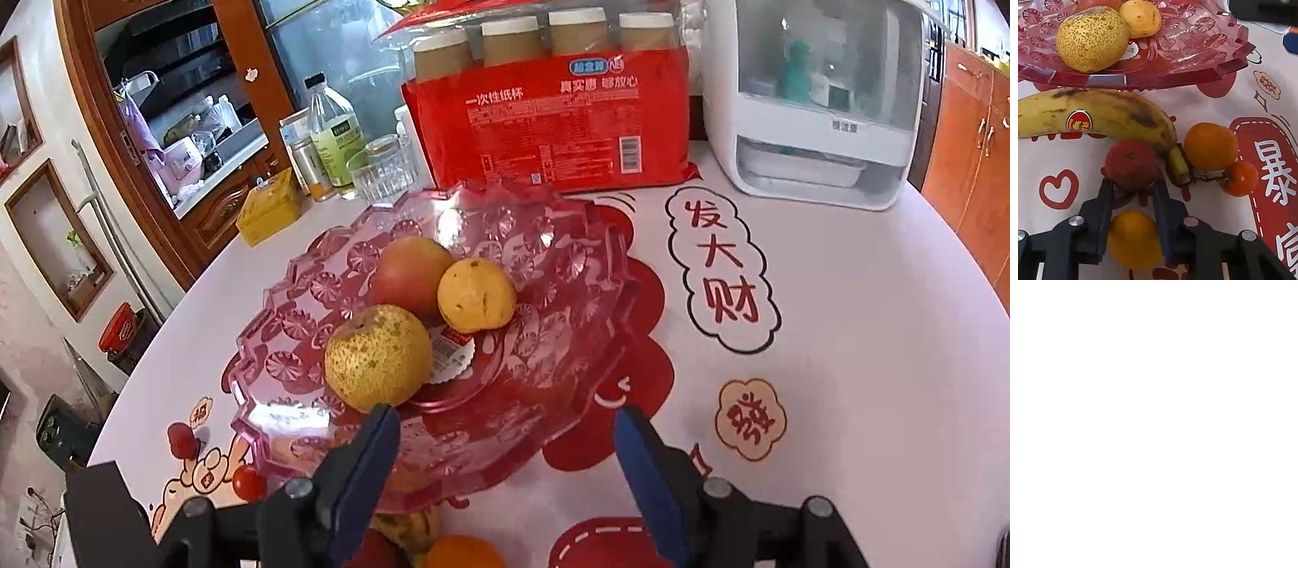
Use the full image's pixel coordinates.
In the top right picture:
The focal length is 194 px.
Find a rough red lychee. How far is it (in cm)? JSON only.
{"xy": [1131, 163], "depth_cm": 11.3}
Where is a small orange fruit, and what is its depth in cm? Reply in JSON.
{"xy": [1133, 241], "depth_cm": 9.0}
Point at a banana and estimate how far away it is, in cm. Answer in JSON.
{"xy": [1084, 114], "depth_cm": 12.9}
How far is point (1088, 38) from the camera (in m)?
0.138
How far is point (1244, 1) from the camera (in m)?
0.066
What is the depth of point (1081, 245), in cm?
6.7
